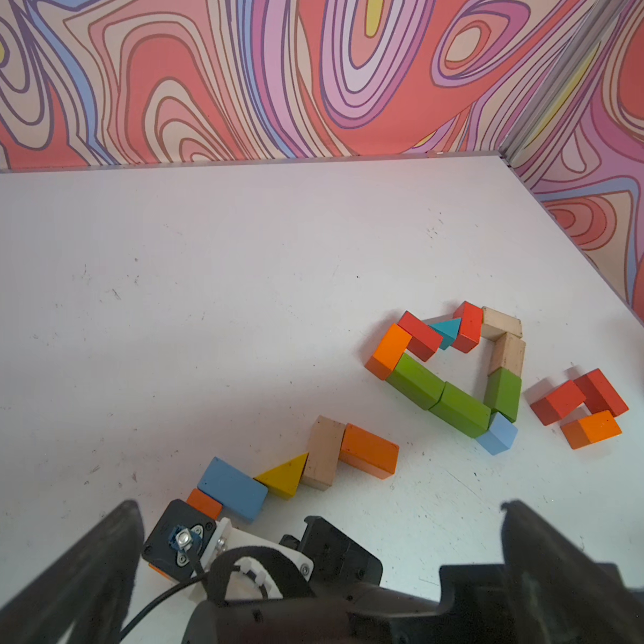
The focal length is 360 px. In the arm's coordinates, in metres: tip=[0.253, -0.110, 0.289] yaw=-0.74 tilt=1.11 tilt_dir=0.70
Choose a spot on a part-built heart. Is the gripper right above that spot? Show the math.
Part-built heart: at (460, 409)
Going straight down, the gripper lands at: (235, 572)
Offset right in the picture ≈ 0.236 m
Offset up in the picture ≈ 0.148 m
Picture right, in the arm's axes = (cos(yaw), sin(yaw)) = (cos(-0.74), sin(-0.74)) = (0.738, -0.674)
Picture up, in the arm's axes = (-sin(yaw), cos(yaw)) = (0.674, 0.738)
Move = offset right × picture right + offset up × picture up = 0.236 × (0.738, -0.674) + 0.148 × (0.674, 0.738) = (0.274, -0.050) m
Target = tip + move = (0.253, -0.110) + (0.274, -0.050) = (0.527, -0.160) m
Distance to move = √(0.274² + (-0.050)²) = 0.279 m
Lined up (within 0.02 m)? 0.279 ≥ 0.02, so no
